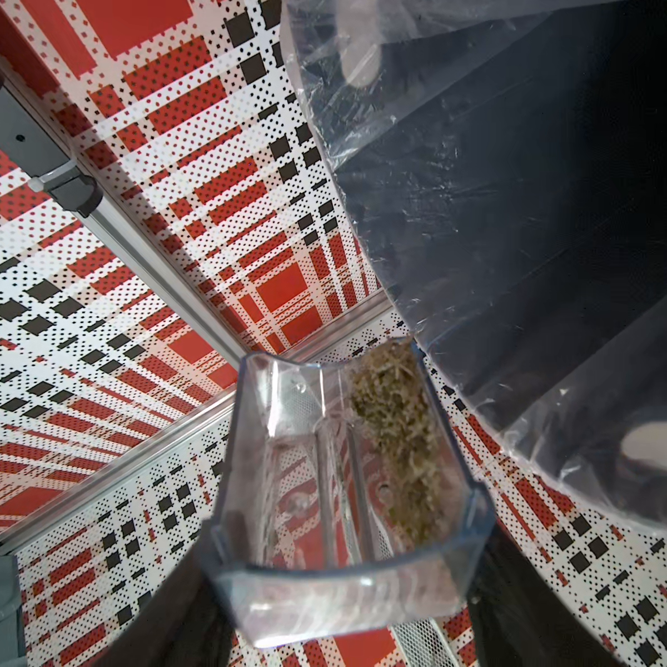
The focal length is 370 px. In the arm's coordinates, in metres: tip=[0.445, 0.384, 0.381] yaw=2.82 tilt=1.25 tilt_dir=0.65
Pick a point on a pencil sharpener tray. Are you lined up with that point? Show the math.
Pencil sharpener tray: pixel (347, 496)
Where the gripper would land if it went straight down: (349, 541)
Offset right in the picture ≈ -0.008 m
Offset up in the picture ≈ -0.012 m, after correcting for the viewing angle (in raw pixels, the point is above the landing spot)
Picture right, in the arm's axes = (cos(yaw), sin(yaw)) = (cos(2.82), sin(2.82)) = (-0.949, 0.316)
Picture up, in the arm's axes = (-sin(yaw), cos(yaw)) = (-0.316, -0.949)
Move = offset right * picture right + offset up * picture up = -0.008 * (-0.949, 0.316) + (-0.012) * (-0.316, -0.949) = (0.011, 0.009) m
Target = tip + move = (0.445, 0.384) + (0.011, 0.009) = (0.456, 0.393) m
Length of the move = sqrt(0.011^2 + 0.009^2) = 0.014 m
Lined up (within 0.02 m)? 0.014 < 0.02, so yes
